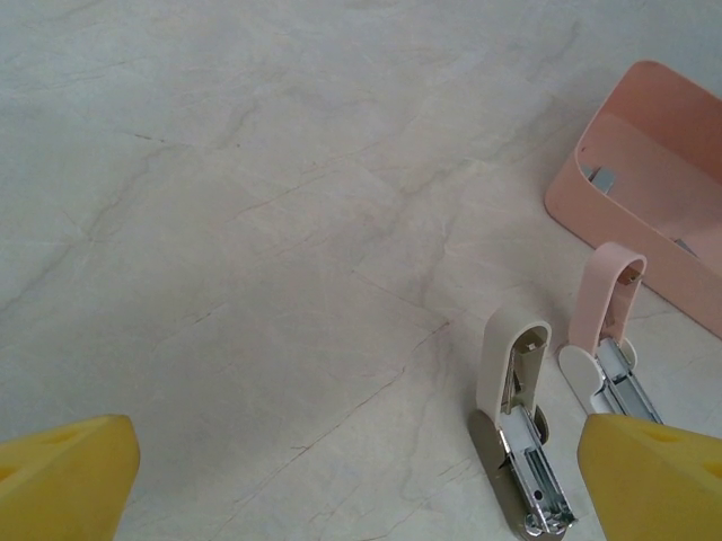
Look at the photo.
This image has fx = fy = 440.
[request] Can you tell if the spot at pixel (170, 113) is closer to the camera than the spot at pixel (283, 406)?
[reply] no
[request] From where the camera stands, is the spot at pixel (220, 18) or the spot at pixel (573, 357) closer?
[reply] That's the spot at pixel (573, 357).
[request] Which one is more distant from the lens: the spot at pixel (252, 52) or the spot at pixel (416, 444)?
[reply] My answer is the spot at pixel (252, 52).
